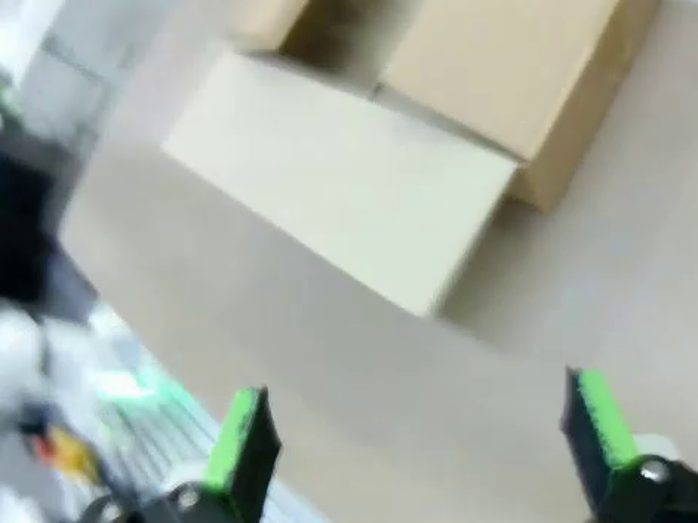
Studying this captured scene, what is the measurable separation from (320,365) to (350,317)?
0.188ft

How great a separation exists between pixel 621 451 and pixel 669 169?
1.209 feet

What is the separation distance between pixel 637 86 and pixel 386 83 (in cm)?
22.8

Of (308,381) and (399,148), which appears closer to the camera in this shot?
(399,148)

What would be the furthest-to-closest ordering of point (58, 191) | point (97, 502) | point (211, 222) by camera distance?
point (58, 191)
point (211, 222)
point (97, 502)

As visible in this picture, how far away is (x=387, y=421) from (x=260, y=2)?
42.8 cm

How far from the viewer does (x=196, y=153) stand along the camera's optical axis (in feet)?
1.723

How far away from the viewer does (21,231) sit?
1732mm

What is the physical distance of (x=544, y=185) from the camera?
0.381m

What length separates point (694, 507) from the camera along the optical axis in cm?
8.0

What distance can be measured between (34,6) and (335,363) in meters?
1.887

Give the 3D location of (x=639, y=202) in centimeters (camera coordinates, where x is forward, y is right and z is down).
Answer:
(39.1, 23.5, -4.9)

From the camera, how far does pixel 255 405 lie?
13.1 centimetres

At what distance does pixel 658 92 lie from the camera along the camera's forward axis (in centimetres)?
39.7

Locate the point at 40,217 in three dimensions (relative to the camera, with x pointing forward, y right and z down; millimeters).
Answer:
(1760, -1140, -163)

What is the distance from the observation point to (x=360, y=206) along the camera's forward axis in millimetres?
399

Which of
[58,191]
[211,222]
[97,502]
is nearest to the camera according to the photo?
[97,502]

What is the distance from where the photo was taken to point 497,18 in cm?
36.4

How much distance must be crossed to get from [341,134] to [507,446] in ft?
0.952

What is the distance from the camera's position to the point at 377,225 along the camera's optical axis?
0.387 metres

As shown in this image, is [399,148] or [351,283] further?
[351,283]

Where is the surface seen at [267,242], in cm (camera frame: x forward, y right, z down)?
(60.5, -9.3, -2.2)
